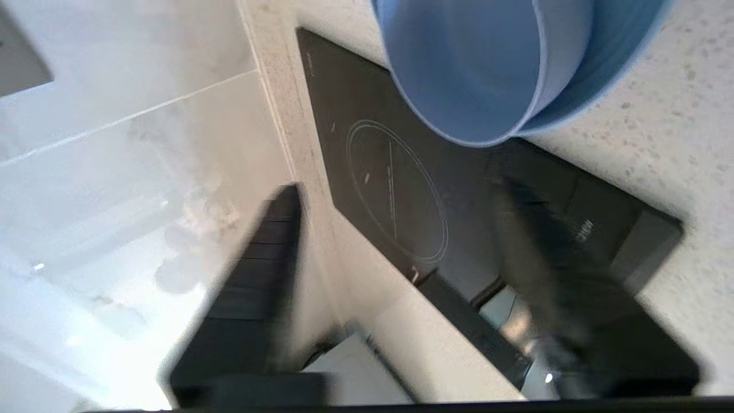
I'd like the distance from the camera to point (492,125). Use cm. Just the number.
21.1
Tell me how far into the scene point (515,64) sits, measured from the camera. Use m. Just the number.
0.220
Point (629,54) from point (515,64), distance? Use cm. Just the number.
7.4
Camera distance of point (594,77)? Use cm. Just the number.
17.0
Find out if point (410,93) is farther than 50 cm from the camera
no
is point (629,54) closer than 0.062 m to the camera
no
